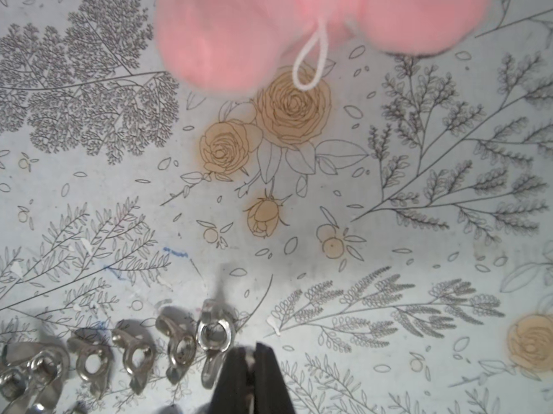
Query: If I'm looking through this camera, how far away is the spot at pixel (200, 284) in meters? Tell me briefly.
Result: Looks like 0.149 metres.
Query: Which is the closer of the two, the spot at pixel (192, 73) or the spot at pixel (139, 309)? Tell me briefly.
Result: the spot at pixel (192, 73)
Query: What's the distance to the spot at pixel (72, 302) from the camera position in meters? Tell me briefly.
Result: Roughly 0.149 metres.
